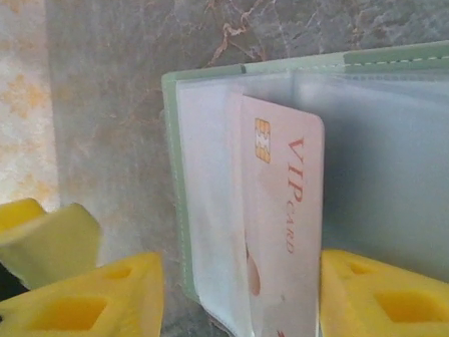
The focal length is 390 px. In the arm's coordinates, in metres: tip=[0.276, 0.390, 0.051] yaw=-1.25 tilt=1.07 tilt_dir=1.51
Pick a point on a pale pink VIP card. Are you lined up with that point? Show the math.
Pale pink VIP card: pixel (280, 148)
Going straight down, the gripper lands at: (292, 251)
Gap right in the image: about -0.005 m
Gap up in the image: about 0.026 m
Image right, in the arm's axes = (cos(yaw), sin(yaw)) = (cos(-1.25), sin(-1.25)) = (0.315, -0.949)
Image up, in the arm's axes = (-sin(yaw), cos(yaw)) = (0.949, 0.315)
Move = gap right * image right + gap up * image up = -0.005 * (0.315, -0.949) + 0.026 * (0.949, 0.315) = (0.023, 0.013) m
Goal = tip + move = (0.276, 0.390) + (0.023, 0.013) = (0.299, 0.403) m
Distance to move = sqrt(0.023^2 + 0.013^2) = 0.026 m
Lined up (within 0.02 m)? 0.026 >= 0.02, so no
